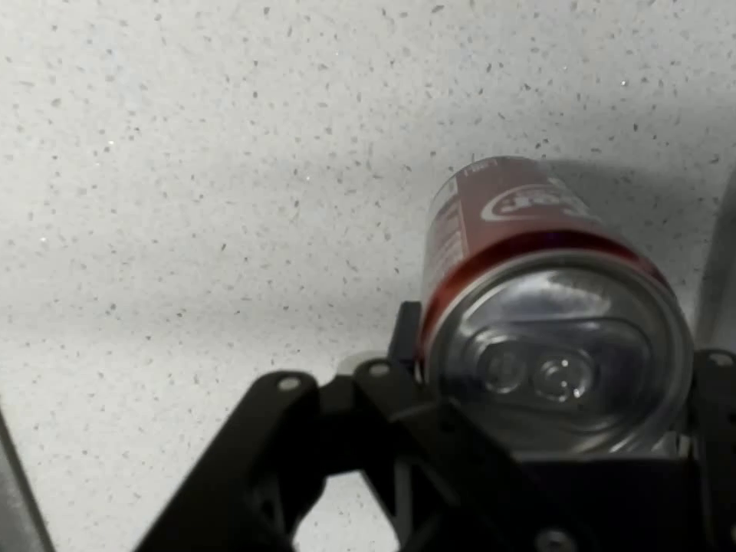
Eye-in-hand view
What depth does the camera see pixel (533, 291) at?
12.1 cm
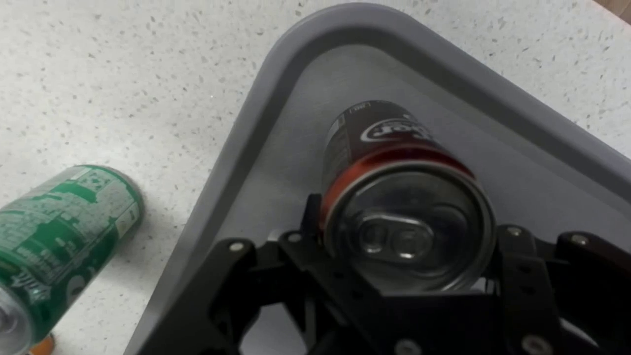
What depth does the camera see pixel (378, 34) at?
18.9 cm
